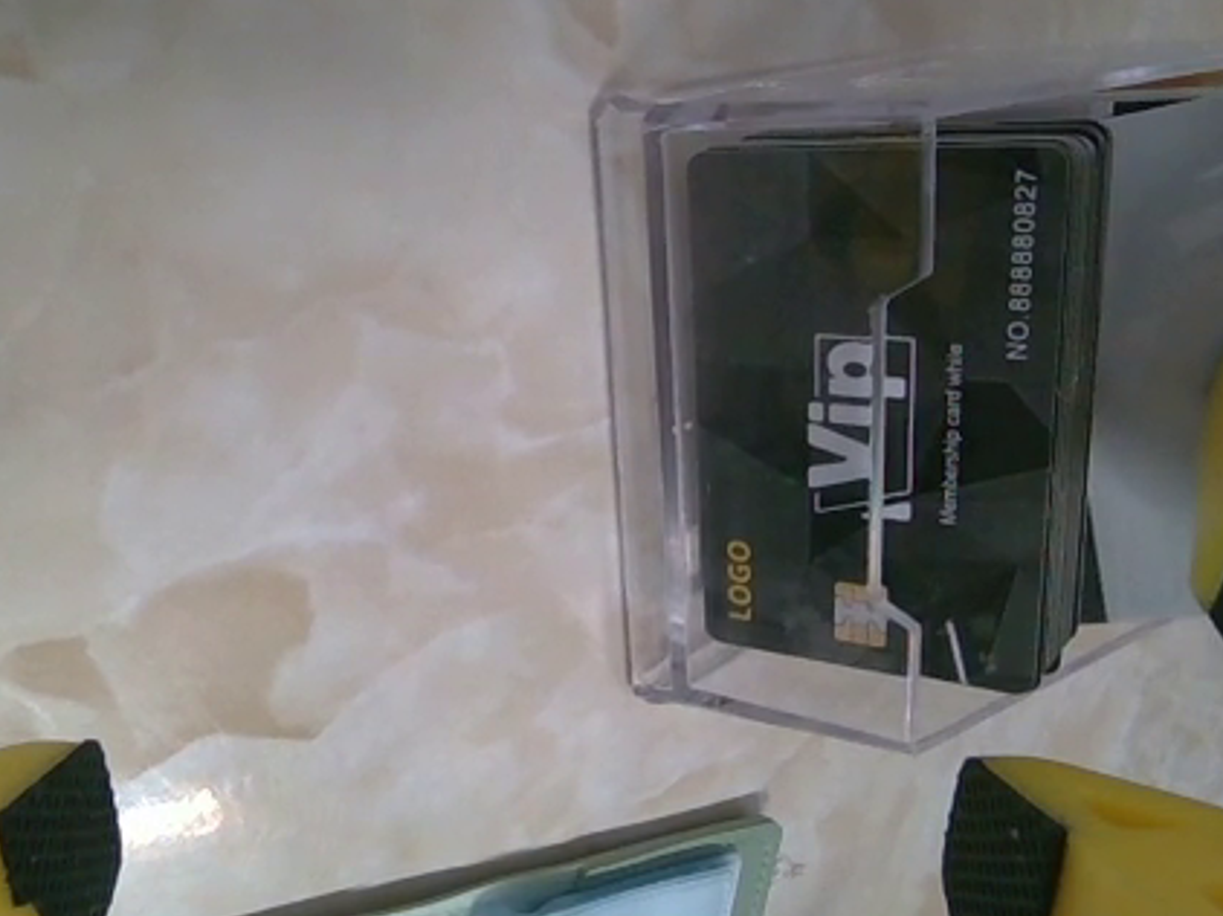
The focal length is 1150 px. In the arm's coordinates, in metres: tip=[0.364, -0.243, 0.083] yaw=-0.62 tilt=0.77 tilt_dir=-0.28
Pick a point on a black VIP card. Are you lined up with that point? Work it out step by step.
Black VIP card: pixel (891, 413)
Where the gripper would land if lowered vertically: (168, 573)
Error right in the image ≈ 0.093 m
Error up in the image ≈ 0.013 m
Image right, in the arm's axes = (cos(yaw), sin(yaw)) = (cos(-0.62), sin(-0.62)) = (0.814, -0.581)
Image up, in the arm's axes = (-sin(yaw), cos(yaw)) = (0.581, 0.814)
Move = error right * image right + error up * image up = 0.093 * (0.814, -0.581) + 0.013 * (0.581, 0.814) = (0.083, -0.043) m
New position = tip + move = (0.364, -0.243) + (0.083, -0.043) = (0.447, -0.286) m
Distance to move = sqrt(0.083^2 + (-0.043)^2) = 0.093 m
Lined up (within 0.02 m)? 0.093 >= 0.02, so no
